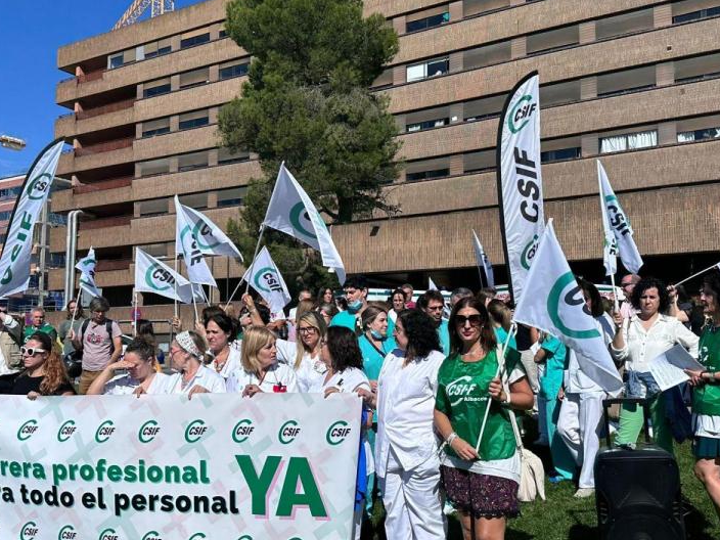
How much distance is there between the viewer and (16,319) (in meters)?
9.71

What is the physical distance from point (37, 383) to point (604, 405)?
421 centimetres

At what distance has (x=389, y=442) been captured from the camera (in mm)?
4814

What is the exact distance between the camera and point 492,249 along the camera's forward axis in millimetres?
31100

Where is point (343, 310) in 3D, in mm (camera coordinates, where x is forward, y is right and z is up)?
(9194, -209, -503)

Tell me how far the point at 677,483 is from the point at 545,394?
3473mm

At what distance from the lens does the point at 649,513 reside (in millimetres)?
4435

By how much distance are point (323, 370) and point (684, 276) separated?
28.5 metres

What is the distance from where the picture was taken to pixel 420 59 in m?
38.4

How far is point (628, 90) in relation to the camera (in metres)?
32.5

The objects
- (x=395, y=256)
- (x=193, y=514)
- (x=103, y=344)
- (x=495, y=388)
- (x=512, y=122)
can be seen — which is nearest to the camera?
(x=495, y=388)

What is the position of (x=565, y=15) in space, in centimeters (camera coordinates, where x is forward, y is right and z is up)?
(3392, 940, 1165)

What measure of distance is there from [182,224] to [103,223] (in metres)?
43.4

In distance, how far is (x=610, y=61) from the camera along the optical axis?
3275 centimetres

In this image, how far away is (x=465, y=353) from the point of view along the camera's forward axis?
4471 mm

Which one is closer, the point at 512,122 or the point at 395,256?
the point at 512,122

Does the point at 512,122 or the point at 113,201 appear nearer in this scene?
the point at 512,122

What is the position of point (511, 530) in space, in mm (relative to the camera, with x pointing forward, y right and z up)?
(6047, 1250, -2142)

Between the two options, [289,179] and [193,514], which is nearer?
[193,514]

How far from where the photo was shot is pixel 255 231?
1143 inches

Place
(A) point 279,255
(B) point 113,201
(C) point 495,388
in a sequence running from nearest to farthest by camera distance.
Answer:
(C) point 495,388 → (A) point 279,255 → (B) point 113,201

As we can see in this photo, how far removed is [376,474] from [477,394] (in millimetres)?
1789

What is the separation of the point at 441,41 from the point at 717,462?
35.0m
